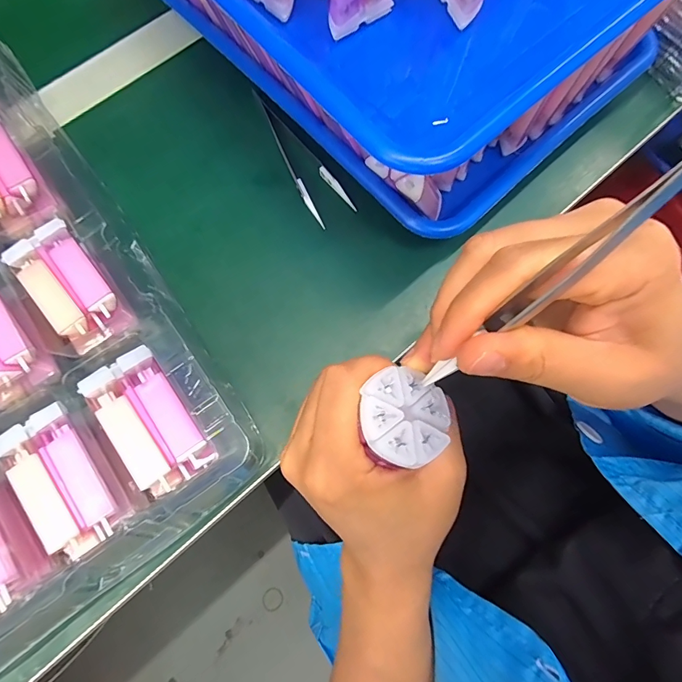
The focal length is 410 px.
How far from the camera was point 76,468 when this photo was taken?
0.705 ft

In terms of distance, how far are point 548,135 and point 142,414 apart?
1.062 feet

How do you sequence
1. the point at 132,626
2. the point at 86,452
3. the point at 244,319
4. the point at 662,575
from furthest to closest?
the point at 132,626, the point at 244,319, the point at 86,452, the point at 662,575

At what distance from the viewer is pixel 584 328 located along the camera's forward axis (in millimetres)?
148

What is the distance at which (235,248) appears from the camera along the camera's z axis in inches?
11.33

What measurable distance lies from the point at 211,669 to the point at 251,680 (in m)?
0.087

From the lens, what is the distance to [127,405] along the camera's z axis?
21.8 centimetres

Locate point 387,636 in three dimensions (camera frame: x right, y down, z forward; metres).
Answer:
(0.023, 0.144, 0.201)

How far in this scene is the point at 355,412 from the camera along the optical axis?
167 millimetres

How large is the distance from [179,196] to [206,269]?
0.197 feet

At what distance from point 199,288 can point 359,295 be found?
0.108m

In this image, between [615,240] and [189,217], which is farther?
[189,217]

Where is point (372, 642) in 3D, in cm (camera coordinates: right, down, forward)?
(1.5, 15.0, 20.5)

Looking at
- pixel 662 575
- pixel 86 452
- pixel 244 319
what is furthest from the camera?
pixel 244 319

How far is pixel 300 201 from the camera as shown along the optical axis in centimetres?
29.3

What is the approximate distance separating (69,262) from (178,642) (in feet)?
3.197

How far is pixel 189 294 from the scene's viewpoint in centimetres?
27.5

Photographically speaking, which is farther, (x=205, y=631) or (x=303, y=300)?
(x=205, y=631)

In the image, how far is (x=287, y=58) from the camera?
0.197m

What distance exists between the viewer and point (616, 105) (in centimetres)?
35.9

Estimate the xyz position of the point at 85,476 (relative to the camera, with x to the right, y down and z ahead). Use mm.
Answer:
(-132, 70, 214)

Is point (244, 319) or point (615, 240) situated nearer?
point (615, 240)

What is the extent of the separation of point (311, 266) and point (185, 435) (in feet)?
0.448
